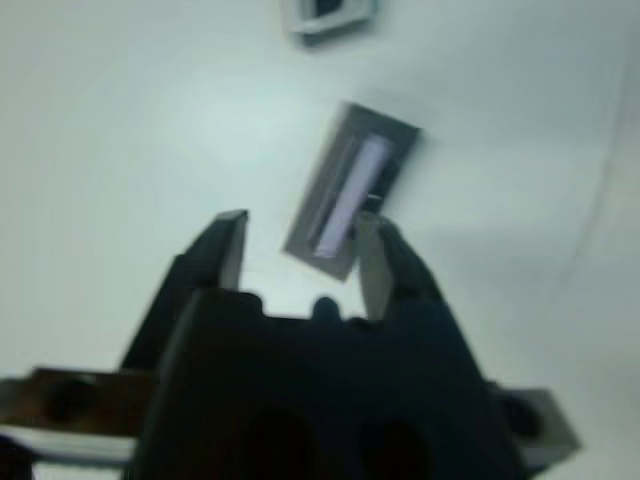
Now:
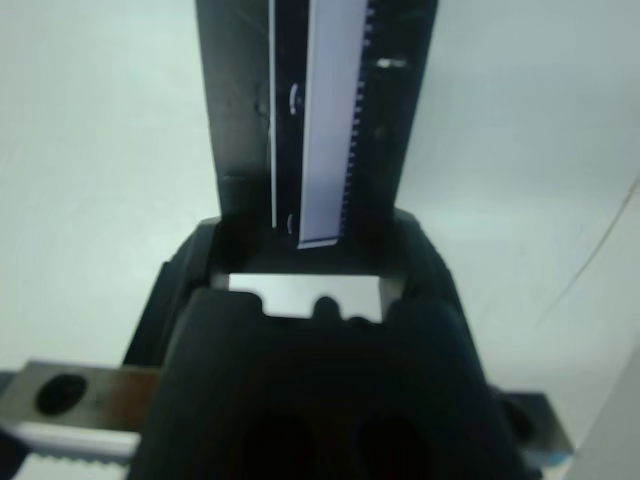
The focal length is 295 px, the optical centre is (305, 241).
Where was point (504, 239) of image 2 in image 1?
[493, 235]
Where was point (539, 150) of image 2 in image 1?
[501, 148]
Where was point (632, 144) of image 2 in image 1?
[614, 113]
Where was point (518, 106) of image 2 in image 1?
[465, 118]
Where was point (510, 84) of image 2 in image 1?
[450, 104]
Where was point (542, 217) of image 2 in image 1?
[528, 207]
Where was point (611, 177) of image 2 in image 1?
[599, 151]
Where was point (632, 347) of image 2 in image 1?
out of view
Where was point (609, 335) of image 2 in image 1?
out of view
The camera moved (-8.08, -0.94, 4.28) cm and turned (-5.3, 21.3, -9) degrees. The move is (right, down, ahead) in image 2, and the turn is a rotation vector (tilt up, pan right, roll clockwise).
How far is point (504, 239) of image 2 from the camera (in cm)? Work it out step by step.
Same point in image 1: (493, 235)
Lens distortion: small
With the camera's turn undone = (493, 235) rotated by (5.3, -21.3, 9) degrees = (365, 228)
Disparity in x = 365 - 504 = -139 px
Pixels from centre = 365 - 305 = 60 px
Depth = (focal length * move right - pixels from centre * move ahead) / disparity = (295 * (-8.08) - 60 * 4.28) / (-139) = (-2383.6 - 256.8) / (-139) = -2640.4 / (-139) = 19.0 cm
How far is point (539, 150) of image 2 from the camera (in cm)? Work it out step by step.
Same point in image 1: (501, 148)
Lens distortion: small
With the camera's turn undone = (501, 148) rotated by (5.3, -21.3, 9) degrees = (384, 154)
Disparity in x = 384 - 539 = -155 px
Pixels from centre = 384 - 305 = 79 px
Depth = (focal length * move right - pixels from centre * move ahead) / disparity = (295 * (-8.08) - 79 * 4.28) / (-155) = (-2383.6 - 338.12) / (-155) = -2721.72 / (-155) = 17.6 cm
